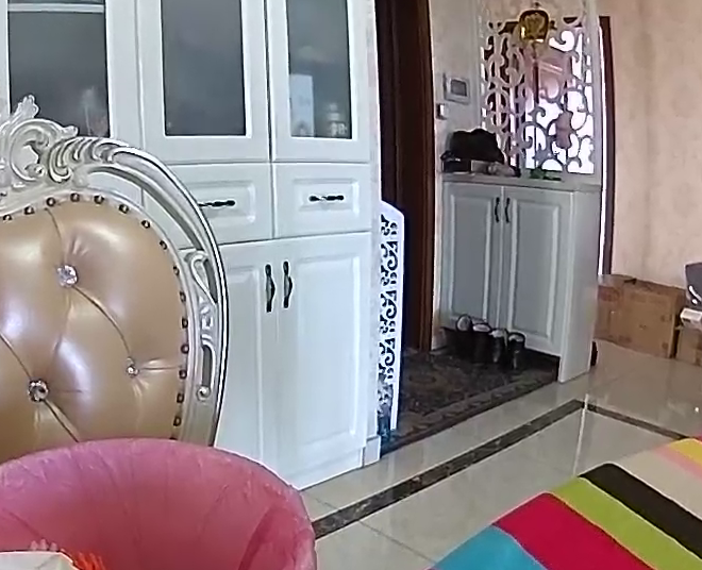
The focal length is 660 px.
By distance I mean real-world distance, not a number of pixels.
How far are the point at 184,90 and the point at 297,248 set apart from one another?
1.801ft

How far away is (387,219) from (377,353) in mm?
453

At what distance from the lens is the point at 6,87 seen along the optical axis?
1231 mm

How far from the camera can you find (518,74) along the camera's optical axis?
3.45 metres

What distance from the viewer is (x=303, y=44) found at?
178.7cm

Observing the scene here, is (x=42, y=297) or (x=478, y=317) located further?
(x=478, y=317)

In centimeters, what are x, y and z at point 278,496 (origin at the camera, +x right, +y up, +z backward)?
(-4.3, -12.6, -37.9)

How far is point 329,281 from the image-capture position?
1.96m

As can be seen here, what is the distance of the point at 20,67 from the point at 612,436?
8.058 ft

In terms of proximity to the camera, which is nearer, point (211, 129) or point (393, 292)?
point (211, 129)

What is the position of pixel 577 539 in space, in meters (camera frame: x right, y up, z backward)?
(0.158, -0.162, -0.401)

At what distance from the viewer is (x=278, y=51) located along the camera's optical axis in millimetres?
1721

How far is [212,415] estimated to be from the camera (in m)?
0.81

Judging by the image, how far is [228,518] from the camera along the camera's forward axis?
41.3cm

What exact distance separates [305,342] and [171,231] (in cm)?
115.3

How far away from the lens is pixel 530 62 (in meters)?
3.39

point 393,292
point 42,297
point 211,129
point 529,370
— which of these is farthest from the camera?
point 529,370

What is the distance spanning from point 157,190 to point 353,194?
123.1cm

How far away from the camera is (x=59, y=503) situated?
1.334 feet

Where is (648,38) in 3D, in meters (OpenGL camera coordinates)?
(1.989, 1.684, -3.818)

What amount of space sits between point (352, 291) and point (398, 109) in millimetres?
1662

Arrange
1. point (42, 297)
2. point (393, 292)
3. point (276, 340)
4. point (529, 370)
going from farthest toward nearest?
point (529, 370)
point (393, 292)
point (276, 340)
point (42, 297)

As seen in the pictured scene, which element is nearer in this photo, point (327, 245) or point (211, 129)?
point (211, 129)
